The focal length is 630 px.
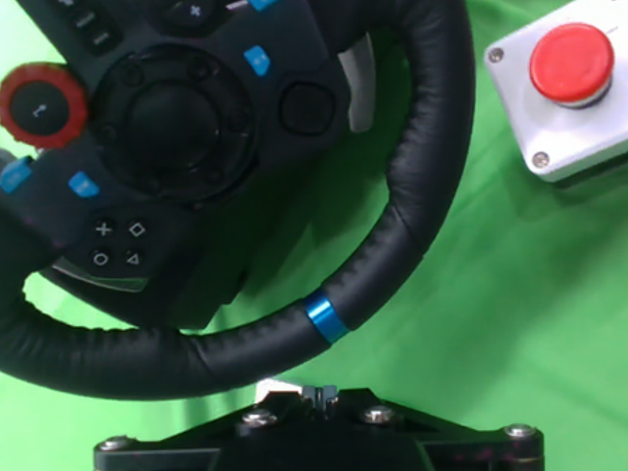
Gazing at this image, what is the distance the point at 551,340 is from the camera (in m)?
0.357

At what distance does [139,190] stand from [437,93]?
142 mm

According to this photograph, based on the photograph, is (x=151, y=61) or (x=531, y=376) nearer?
(x=151, y=61)

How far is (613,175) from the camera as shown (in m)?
0.345

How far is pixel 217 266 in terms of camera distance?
396 millimetres

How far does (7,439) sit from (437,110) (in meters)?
0.476

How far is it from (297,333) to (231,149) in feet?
0.330

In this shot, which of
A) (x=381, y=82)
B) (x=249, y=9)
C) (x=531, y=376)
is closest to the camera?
(x=249, y=9)

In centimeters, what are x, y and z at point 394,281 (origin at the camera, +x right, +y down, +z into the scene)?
(4.0, 2.3, 31.9)

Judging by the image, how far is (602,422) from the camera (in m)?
0.343

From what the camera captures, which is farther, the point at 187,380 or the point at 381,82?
the point at 381,82

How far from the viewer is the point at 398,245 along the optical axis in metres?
0.313

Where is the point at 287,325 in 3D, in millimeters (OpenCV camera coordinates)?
(-14, 46, 329)

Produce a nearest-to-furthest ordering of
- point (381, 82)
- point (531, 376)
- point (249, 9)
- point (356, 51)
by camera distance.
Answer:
point (249, 9) < point (356, 51) < point (531, 376) < point (381, 82)

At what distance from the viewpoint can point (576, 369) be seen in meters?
0.350

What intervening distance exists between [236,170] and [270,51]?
5.7 centimetres

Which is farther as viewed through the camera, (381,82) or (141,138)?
(381,82)

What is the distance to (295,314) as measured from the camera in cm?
33.0

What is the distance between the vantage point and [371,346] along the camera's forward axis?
0.408 meters

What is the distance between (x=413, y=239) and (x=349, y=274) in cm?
3.8

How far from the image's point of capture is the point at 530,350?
362 millimetres

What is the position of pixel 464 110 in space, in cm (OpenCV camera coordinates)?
(6.9, -5.7, 28.7)

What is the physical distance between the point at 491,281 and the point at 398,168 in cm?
11.3
